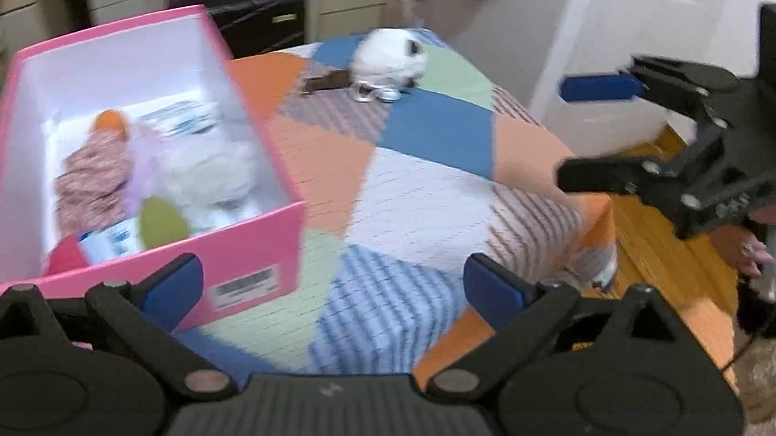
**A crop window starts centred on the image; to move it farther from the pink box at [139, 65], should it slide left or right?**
Right

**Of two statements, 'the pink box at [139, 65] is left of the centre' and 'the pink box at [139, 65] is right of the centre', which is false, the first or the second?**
The second

